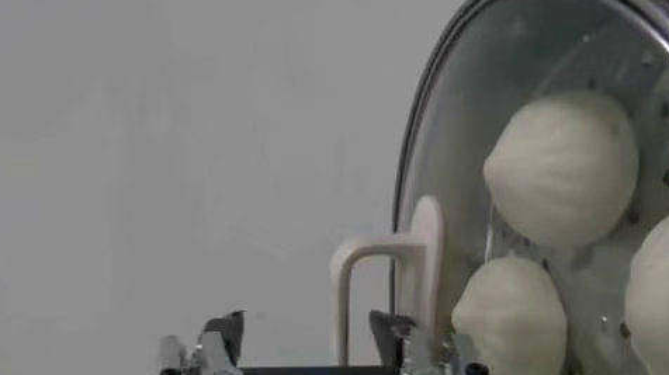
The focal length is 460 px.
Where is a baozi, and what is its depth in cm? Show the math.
Position in the image: (561, 167)
Edge pixels: (523, 237), (609, 99)
Apparent span = √((609 − 523)² + (237 − 99)²) = 163 px
Physical span ≈ 7.5 cm
Distance from the camera = focal length × physical span ÷ apparent span = 460 × 7.5 ÷ 163 = 21.2 cm
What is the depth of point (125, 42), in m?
0.50
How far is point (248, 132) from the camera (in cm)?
50.7
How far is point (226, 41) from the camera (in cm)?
50.1
